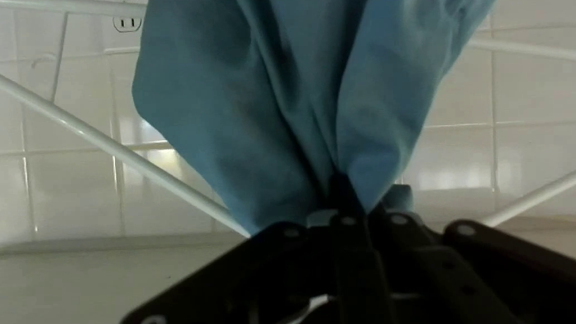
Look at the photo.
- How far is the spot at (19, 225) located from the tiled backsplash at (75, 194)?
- About 8.0 cm.
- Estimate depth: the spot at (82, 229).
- The spot at (82, 229) sits about 49.7 cm away.
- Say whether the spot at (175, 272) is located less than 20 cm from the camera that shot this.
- no
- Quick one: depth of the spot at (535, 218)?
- Roughly 49.7 cm from the viewpoint.
